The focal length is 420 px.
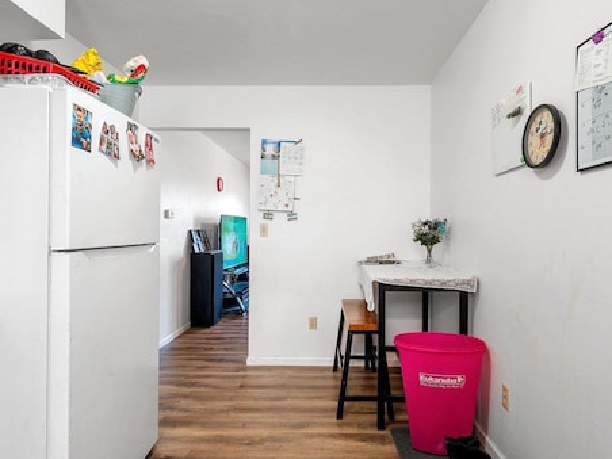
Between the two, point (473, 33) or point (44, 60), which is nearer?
point (44, 60)

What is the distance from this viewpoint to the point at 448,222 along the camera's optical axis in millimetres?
2932

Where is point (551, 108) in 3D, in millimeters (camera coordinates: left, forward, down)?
(-915, 1507, -449)

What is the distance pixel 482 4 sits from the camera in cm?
219

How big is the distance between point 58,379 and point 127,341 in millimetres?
417

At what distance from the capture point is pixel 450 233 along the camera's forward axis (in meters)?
2.91

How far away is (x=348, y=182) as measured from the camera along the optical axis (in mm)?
3531

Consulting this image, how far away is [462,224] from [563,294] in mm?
1223

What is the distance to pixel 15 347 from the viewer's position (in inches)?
55.5

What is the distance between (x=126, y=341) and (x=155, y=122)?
7.53 ft

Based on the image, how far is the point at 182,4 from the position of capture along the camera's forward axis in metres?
2.28

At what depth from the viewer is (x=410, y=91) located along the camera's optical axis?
11.4 ft

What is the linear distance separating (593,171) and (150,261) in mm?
1861

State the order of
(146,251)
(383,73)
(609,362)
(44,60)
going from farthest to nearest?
1. (383,73)
2. (146,251)
3. (44,60)
4. (609,362)

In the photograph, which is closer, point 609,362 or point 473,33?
point 609,362

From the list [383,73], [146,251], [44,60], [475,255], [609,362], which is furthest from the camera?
[383,73]

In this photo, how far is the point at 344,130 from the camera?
11.6ft

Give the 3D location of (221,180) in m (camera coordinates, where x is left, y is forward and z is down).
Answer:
(1.25, 6.30, -0.73)

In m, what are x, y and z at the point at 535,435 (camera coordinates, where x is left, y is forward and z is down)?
(-0.92, 1.66, 0.83)

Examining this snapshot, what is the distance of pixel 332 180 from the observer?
354 cm

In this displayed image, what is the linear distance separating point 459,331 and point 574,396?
1.07 m

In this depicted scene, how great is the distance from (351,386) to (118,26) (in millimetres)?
2821

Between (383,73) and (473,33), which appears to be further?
(383,73)
